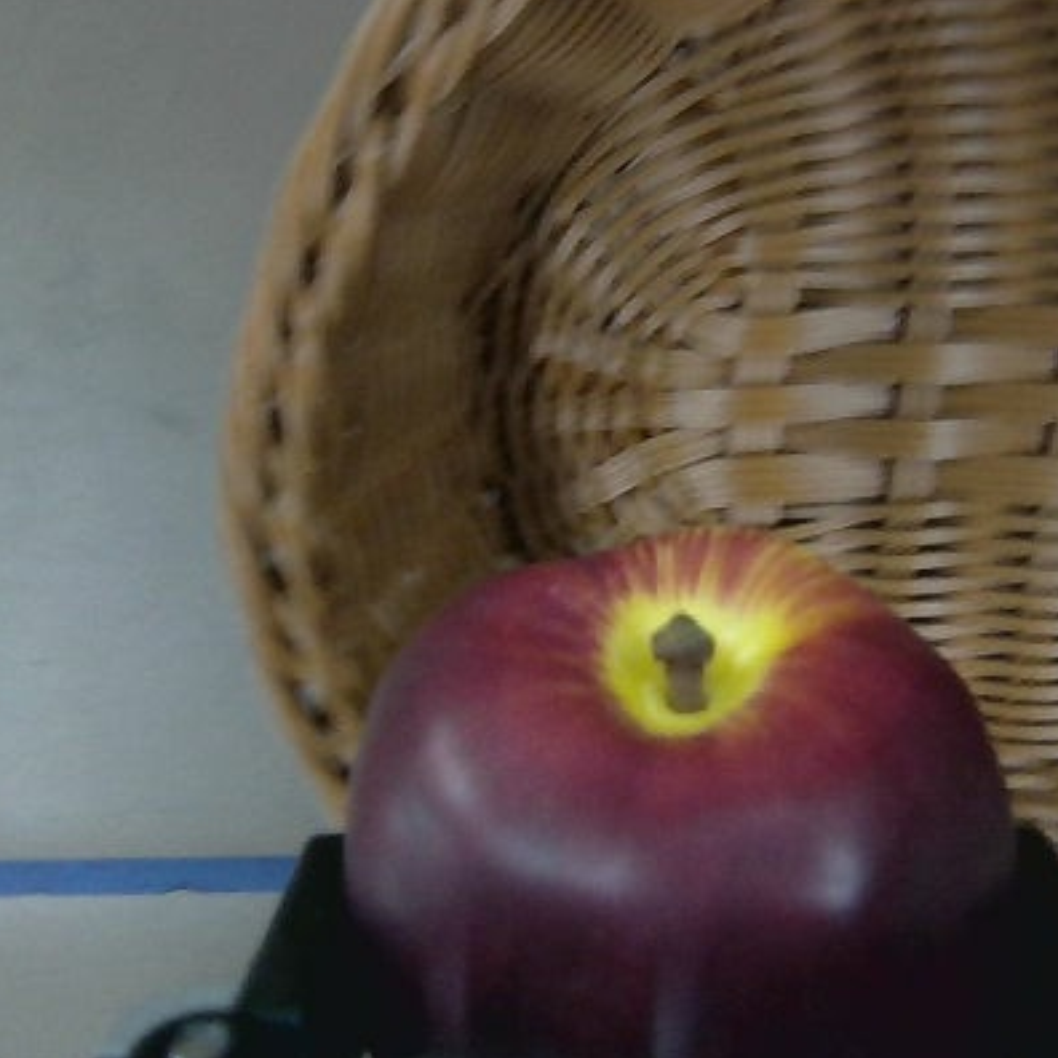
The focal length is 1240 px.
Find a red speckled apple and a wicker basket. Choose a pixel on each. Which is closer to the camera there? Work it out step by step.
Red speckled apple: pixel (682, 821), depth ~ 12.1 cm
Wicker basket: pixel (901, 180), depth ~ 25.1 cm
Compare the depths: 12.1 < 25.1
Answer: red speckled apple
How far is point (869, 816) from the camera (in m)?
0.123
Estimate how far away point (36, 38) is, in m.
0.251
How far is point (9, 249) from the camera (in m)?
0.262
